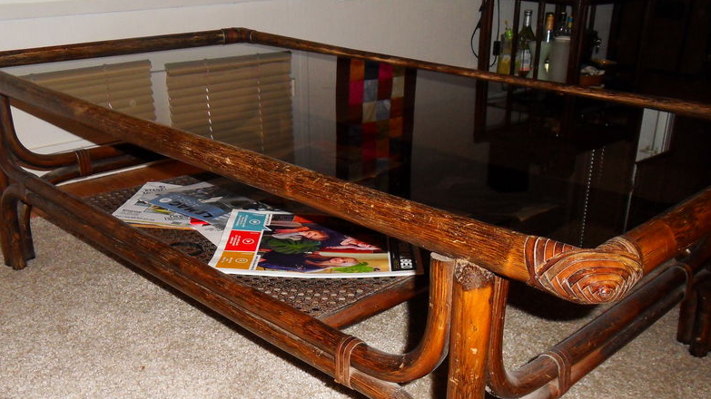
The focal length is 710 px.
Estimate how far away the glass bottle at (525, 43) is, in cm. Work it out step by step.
Opposite edges: (530, 9), (522, 77)
Real size ≈ 32.6 cm
Size in pixels = √((530 - 522)² + (77 - 9)²) = 68 px
Distance = focal length × real size / size in pixels = 710 × 32.6 / 68 = 340.4 cm
